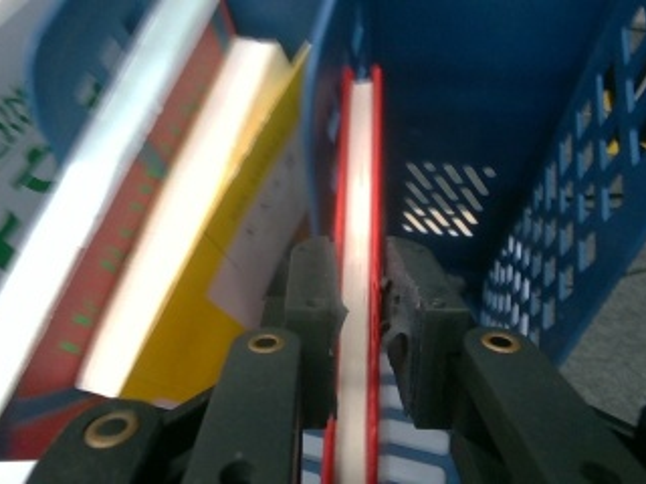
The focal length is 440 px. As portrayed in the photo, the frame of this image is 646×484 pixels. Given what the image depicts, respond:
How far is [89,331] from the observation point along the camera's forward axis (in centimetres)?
13.1

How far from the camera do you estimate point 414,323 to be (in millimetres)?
78

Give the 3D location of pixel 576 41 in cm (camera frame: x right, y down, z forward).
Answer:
(9.3, -7.4, 16.1)

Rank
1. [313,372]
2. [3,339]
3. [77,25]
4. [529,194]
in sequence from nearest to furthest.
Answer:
[313,372] → [3,339] → [77,25] → [529,194]

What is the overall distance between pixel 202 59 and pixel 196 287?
0.086 metres

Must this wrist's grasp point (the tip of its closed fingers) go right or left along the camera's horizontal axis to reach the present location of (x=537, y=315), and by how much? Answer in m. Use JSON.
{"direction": "right", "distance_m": 0.082}

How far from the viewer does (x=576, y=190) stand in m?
0.156

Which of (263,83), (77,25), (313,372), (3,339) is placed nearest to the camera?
(313,372)

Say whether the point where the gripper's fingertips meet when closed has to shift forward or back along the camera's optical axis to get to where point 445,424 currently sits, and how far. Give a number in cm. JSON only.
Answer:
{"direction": "back", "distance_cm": 3.3}

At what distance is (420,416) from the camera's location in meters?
0.079

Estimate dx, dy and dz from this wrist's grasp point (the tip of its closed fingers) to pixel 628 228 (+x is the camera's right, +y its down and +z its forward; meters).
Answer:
(0.071, -0.010, 0.000)

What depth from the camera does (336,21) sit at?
115 millimetres

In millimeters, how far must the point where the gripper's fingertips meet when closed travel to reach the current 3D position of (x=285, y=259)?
105

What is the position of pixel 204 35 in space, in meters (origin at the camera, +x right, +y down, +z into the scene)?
(-0.045, -0.078, 0.165)

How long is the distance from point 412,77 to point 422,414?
0.514ft

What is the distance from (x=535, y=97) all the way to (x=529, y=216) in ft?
0.197

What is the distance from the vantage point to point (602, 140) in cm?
14.0

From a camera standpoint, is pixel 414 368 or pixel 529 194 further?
pixel 529 194

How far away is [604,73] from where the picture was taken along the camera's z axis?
0.149m

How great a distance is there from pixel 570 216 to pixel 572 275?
0.076 ft

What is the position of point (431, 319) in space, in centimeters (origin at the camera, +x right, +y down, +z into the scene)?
(1.8, 1.3, 7.3)

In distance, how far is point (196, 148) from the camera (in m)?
0.159

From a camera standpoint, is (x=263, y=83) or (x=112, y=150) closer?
(x=112, y=150)

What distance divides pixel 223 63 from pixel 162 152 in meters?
0.051

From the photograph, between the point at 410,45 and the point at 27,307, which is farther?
the point at 410,45

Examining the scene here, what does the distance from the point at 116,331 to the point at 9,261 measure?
3.46 inches

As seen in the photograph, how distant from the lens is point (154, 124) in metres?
0.146
